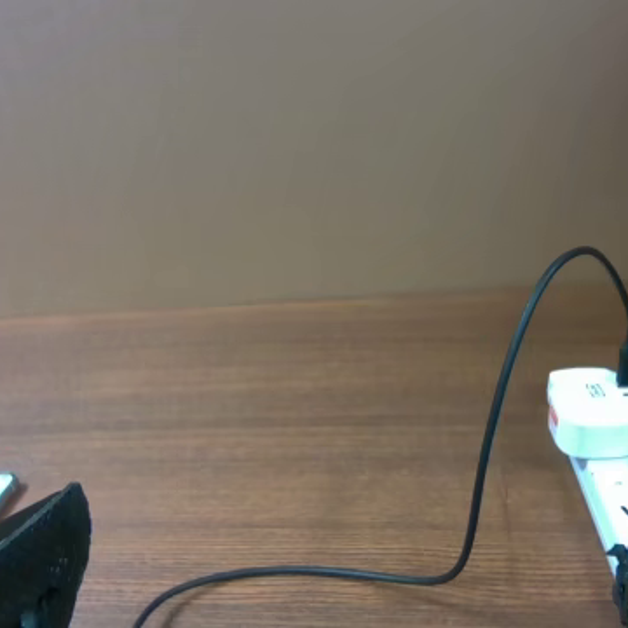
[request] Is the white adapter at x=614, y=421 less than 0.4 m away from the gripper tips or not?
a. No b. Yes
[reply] b
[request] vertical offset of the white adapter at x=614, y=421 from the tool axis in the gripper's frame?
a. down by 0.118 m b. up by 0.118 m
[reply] a
